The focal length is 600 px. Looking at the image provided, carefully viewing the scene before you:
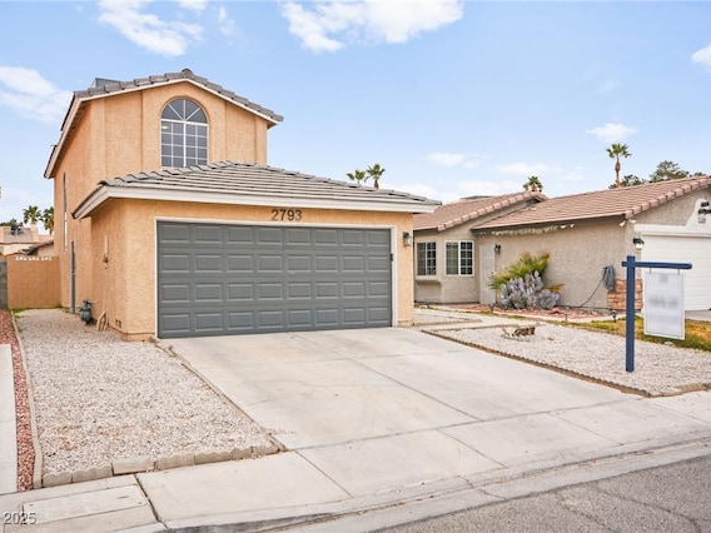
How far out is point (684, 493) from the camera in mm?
4893

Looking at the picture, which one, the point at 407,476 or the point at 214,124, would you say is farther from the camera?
the point at 214,124

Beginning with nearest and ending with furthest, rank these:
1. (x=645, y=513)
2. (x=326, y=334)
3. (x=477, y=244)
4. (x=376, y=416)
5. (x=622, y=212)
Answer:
(x=645, y=513) → (x=376, y=416) → (x=326, y=334) → (x=622, y=212) → (x=477, y=244)

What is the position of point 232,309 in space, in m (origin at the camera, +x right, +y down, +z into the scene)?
(-2.50, 0.87, 12.25)

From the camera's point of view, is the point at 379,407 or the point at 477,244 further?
the point at 477,244

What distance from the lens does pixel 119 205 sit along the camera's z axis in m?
12.0

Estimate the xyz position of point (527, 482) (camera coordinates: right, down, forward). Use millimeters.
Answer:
(1520, 1907, 5299)

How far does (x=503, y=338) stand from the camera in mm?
12450

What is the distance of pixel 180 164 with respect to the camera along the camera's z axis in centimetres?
1815

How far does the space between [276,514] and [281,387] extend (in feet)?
12.2

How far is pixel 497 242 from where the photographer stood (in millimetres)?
21683

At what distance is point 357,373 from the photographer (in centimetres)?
915

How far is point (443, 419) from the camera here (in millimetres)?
7007

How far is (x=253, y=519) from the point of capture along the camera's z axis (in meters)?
4.44

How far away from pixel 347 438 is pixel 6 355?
731 cm

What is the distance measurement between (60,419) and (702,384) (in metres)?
8.59

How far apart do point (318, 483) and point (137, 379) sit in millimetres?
4253

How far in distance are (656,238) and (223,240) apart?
12.8 metres

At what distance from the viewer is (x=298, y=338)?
11935 mm

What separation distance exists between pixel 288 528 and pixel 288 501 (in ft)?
1.30

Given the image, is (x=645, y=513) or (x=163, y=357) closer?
(x=645, y=513)

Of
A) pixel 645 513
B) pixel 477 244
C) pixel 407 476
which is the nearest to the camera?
pixel 645 513

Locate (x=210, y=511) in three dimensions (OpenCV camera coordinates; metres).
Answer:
(-1.09, 1.85, 4.57)
